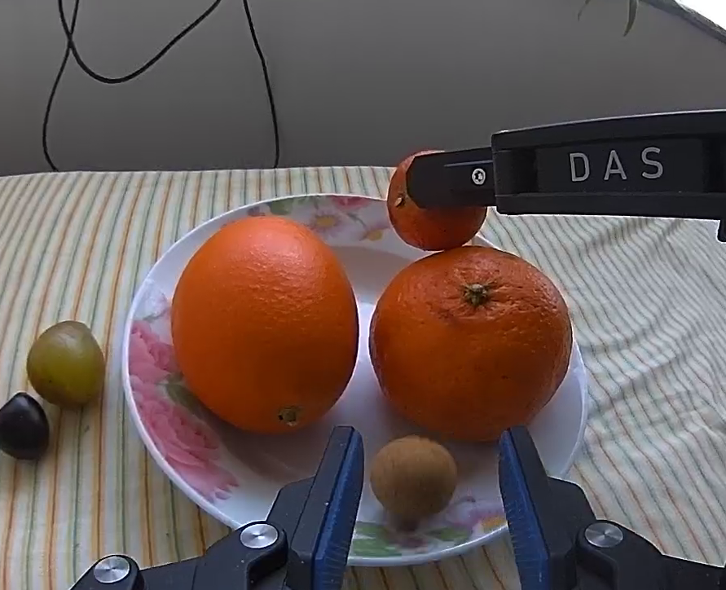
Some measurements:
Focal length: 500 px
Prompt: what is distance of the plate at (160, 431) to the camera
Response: 14.2 cm

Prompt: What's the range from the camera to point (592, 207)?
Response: 8.8 cm

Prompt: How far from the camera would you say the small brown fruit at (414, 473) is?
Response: 11.6 cm

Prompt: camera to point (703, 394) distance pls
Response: 22.4 cm

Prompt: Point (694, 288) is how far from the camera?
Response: 30.2 cm

